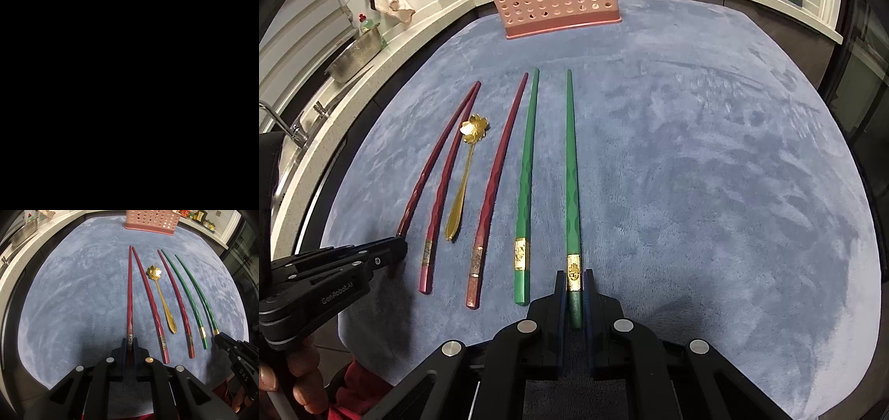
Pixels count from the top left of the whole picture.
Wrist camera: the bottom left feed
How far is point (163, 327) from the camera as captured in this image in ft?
0.446

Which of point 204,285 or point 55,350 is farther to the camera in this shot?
point 204,285

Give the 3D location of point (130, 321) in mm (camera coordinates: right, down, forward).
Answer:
(1, 9, 135)

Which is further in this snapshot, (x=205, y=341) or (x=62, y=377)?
(x=205, y=341)

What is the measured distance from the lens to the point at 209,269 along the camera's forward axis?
0.211 metres

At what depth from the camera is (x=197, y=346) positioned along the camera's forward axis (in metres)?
0.128

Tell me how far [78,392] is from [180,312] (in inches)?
6.49

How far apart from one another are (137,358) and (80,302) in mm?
115

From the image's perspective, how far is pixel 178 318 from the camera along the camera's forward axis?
0.143m

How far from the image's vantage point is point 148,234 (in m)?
0.239

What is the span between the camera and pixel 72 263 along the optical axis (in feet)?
0.552

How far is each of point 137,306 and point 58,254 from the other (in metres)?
0.256

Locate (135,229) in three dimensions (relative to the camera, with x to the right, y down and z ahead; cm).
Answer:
(2.0, -28.7, 24.2)

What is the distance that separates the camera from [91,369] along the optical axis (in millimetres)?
69

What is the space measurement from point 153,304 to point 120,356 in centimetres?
9.1

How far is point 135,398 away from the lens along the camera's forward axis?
0.322 feet

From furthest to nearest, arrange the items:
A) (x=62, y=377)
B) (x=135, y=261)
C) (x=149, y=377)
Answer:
1. (x=135, y=261)
2. (x=62, y=377)
3. (x=149, y=377)
